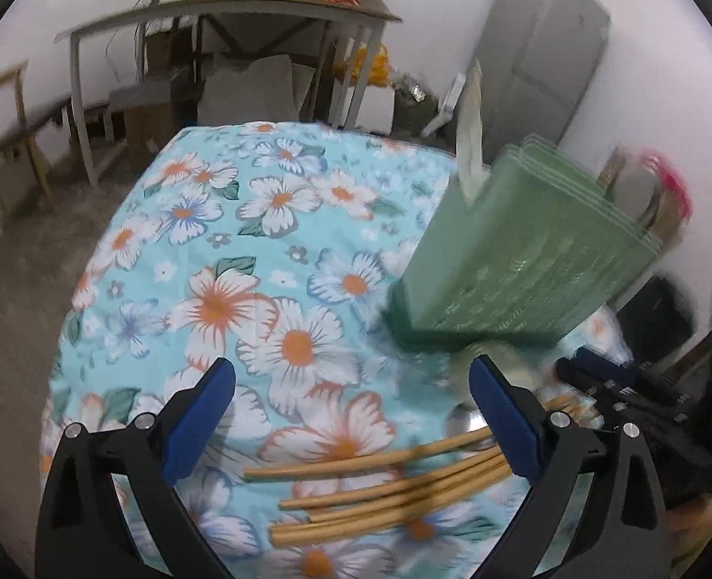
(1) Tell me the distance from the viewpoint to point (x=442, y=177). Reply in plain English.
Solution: That's 330 mm.
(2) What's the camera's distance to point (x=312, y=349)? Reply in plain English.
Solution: Somewhere near 153 mm.
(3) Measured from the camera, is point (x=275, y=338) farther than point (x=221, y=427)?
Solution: yes
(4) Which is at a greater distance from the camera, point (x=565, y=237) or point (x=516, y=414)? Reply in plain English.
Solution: Point (x=565, y=237) is further away.
